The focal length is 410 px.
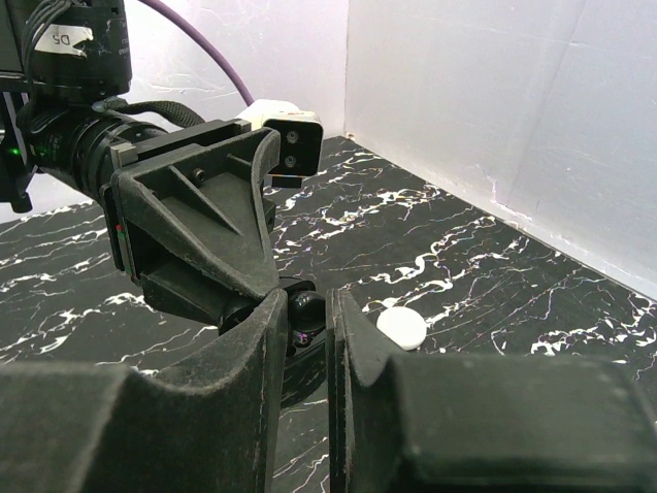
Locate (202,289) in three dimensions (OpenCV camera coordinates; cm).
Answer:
(-5.8, 2.0, 18.6)

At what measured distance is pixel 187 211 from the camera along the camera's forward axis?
181mm

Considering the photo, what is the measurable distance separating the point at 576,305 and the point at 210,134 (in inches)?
17.16

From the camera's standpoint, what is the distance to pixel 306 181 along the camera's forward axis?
680 mm

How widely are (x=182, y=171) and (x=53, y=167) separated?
102 mm

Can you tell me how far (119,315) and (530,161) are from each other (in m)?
0.56

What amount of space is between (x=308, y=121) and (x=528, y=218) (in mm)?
448

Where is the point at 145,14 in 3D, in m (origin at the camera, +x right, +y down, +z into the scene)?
(-0.260, -0.329, 0.575)

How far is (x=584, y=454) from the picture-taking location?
0.03 meters

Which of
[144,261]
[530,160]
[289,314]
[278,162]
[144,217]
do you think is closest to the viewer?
[289,314]

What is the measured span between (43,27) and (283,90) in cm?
59.2

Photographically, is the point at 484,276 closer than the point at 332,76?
Yes

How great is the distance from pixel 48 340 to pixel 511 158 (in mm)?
620

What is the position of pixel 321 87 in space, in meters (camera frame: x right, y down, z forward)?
(-0.014, -0.313, 0.798)

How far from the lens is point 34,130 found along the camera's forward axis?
0.22 m

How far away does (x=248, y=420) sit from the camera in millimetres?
59

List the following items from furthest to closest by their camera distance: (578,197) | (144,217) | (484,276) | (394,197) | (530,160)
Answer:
1. (394,197)
2. (530,160)
3. (578,197)
4. (484,276)
5. (144,217)

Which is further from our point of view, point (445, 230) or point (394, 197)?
point (394, 197)

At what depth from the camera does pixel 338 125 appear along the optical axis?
87.0 centimetres

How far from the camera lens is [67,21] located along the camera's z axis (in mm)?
199

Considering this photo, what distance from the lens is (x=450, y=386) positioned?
0.105ft

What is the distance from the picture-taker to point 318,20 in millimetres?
728
